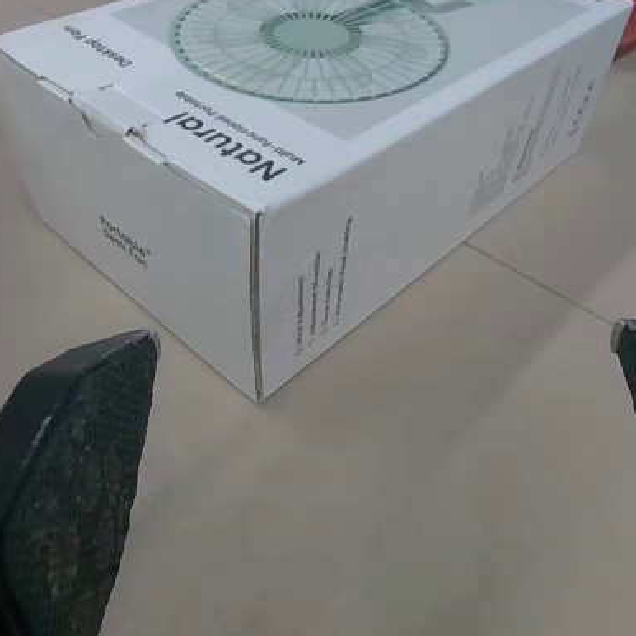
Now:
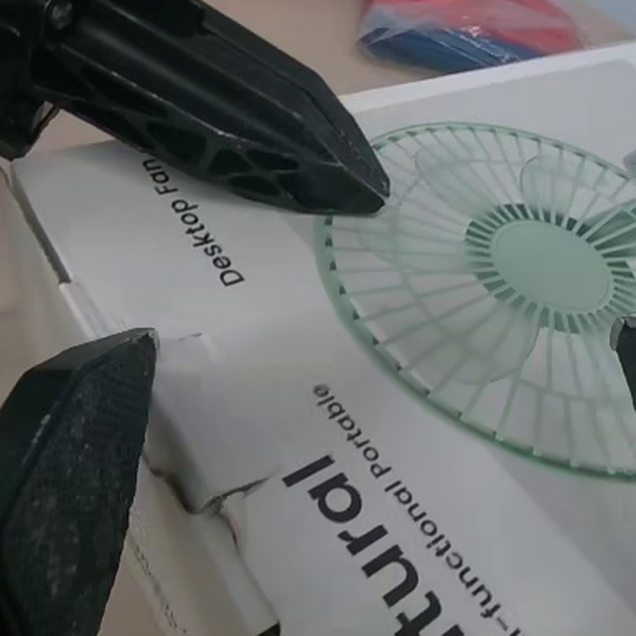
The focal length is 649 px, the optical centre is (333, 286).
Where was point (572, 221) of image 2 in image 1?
[327, 15]
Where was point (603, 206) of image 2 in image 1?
[348, 6]
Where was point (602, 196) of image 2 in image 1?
[348, 2]
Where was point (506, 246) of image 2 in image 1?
[284, 30]
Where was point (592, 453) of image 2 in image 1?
[326, 95]
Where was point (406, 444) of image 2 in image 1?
[226, 104]
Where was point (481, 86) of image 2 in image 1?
out of view
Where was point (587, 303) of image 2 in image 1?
[331, 45]
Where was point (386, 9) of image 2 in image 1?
out of view
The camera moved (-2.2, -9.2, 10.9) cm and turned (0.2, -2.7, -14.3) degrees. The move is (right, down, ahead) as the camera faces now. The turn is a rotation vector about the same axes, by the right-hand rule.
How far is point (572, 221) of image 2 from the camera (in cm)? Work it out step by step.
Same point in image 1: (327, 15)
Lens distortion: small
With the camera's turn undone = (327, 15) rotated by (-0.2, 2.7, 14.3) degrees = (424, 28)
Shift in y = 28 - 221 = -193 px
Pixels from centre = 28 - 286 = -258 px
Depth = (focal length · move down - pixels from centre · move ahead) / shift = (649 · (-9.2) - (-258) · 10.9) / (-193) = (-5970.8 - (-2812.2)) / (-193) = -3158.6 / (-193) = 16.4 cm
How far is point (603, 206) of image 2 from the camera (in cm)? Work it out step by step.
Same point in image 1: (348, 6)
Lens distortion: small
With the camera's turn undone = (348, 6) rotated by (-0.2, 2.7, 14.3) degrees = (447, 24)
Shift in y = 24 - 206 = -182 px
Pixels from centre = 24 - 286 = -262 px
Depth = (focal length · move down - pixels from centre · move ahead) / shift = (649 · (-9.2) - (-262) · 10.9) / (-182) = (-5970.8 - (-2855.8)) / (-182) = -3115 / (-182) = 17.1 cm
